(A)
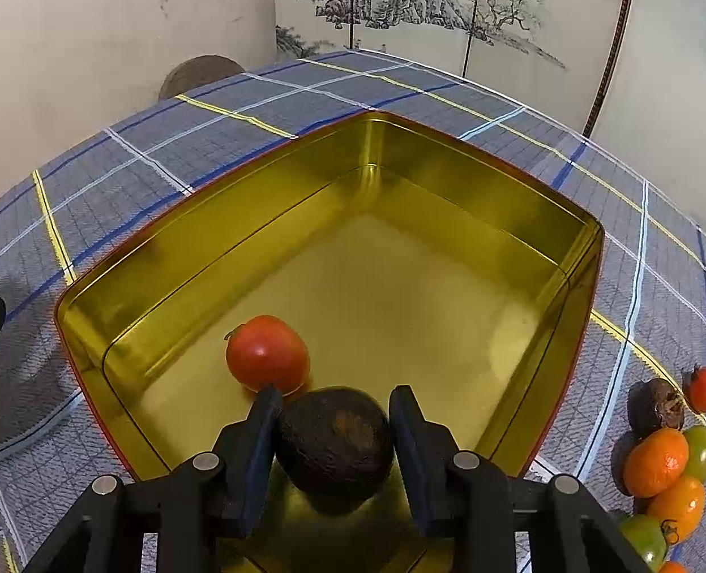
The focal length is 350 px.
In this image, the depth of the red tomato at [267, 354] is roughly 13 centimetres.
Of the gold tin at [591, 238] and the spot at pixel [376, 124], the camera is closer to the gold tin at [591, 238].
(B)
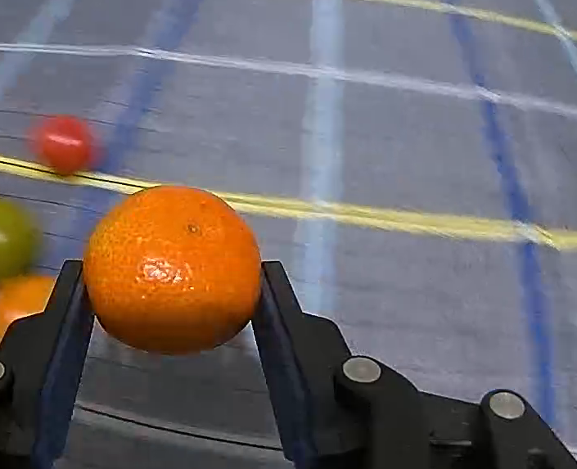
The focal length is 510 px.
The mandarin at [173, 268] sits 10 centimetres from the camera.
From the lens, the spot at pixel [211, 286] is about 10 centimetres away.
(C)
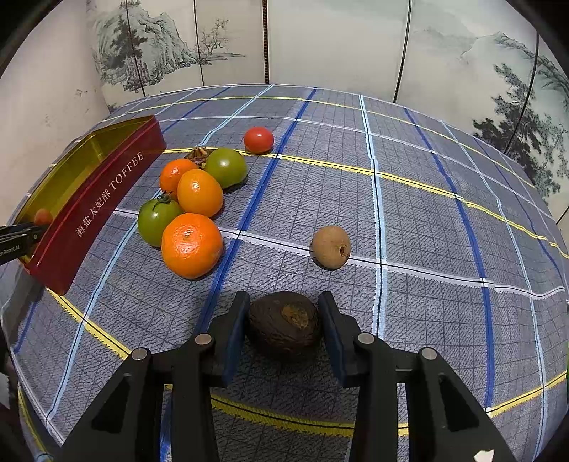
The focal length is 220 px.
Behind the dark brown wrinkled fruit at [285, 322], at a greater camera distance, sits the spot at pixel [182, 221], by 3 centimetres.
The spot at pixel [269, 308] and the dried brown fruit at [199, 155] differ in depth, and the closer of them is the spot at pixel [269, 308].
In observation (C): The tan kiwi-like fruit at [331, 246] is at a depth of 13 centimetres.
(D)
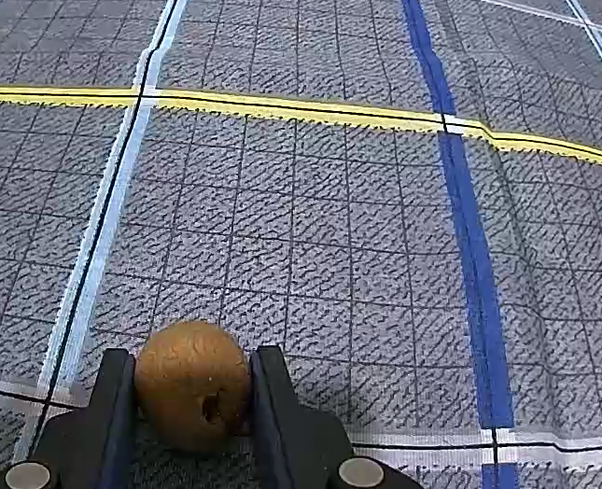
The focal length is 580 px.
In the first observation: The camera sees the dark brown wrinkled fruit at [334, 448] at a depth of 9 centimetres.
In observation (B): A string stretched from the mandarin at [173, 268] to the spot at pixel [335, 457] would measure 5 centimetres.
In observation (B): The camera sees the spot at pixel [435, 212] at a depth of 24 centimetres.
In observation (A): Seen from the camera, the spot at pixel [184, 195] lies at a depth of 23 centimetres.
